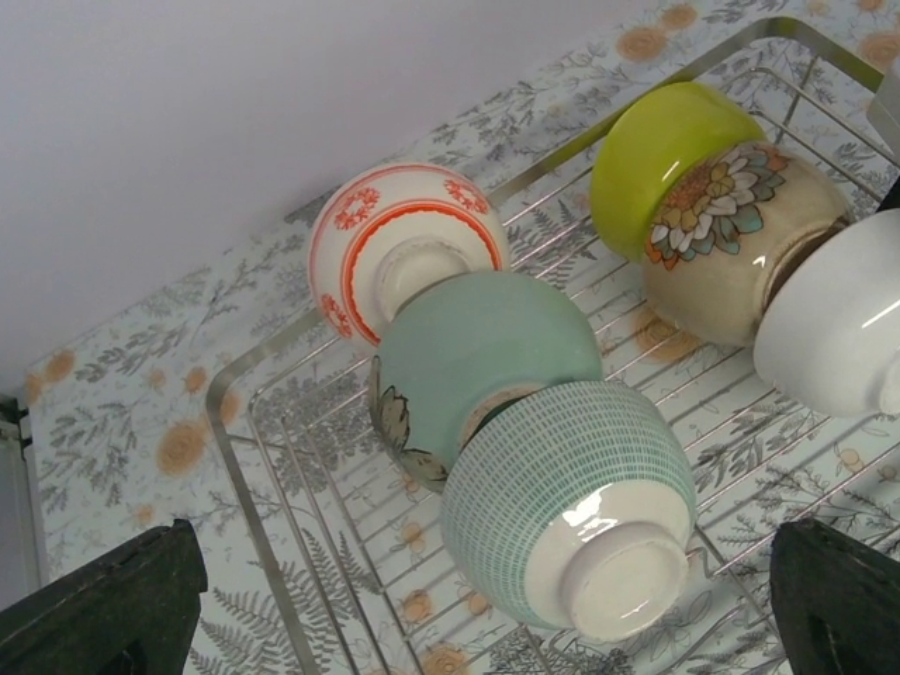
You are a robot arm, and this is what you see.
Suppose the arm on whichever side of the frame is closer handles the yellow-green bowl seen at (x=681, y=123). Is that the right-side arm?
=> yes
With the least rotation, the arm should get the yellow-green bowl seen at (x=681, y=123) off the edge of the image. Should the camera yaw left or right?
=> left
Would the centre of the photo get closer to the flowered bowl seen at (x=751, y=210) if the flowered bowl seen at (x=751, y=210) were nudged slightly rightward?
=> no
